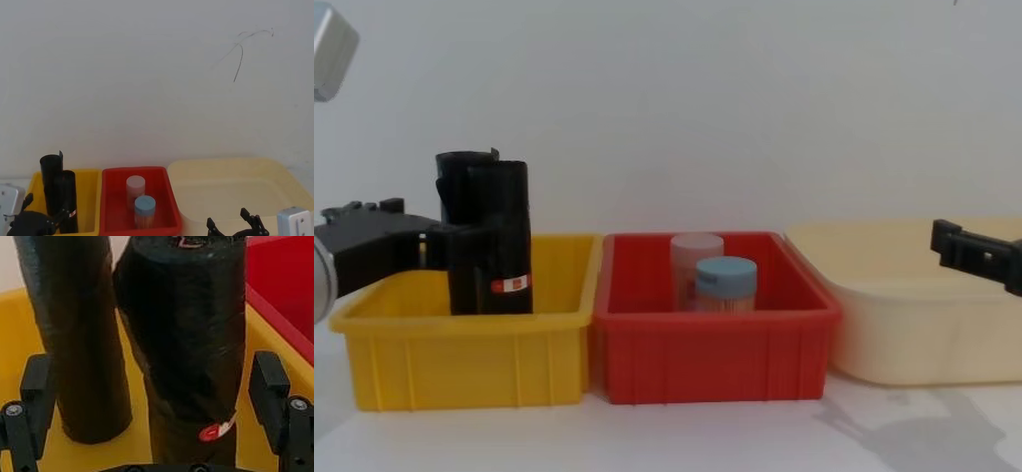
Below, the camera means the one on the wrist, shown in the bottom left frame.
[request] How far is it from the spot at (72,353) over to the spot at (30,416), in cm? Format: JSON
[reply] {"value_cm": 12}
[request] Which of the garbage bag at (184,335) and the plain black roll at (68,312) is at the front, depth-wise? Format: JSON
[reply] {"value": "garbage bag"}
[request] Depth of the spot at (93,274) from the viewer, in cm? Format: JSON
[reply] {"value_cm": 25}
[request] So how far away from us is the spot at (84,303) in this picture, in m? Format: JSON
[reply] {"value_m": 0.25}
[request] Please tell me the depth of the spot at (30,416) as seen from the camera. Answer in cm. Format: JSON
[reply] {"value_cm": 15}
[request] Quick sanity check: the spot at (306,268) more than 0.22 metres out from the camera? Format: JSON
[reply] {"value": true}
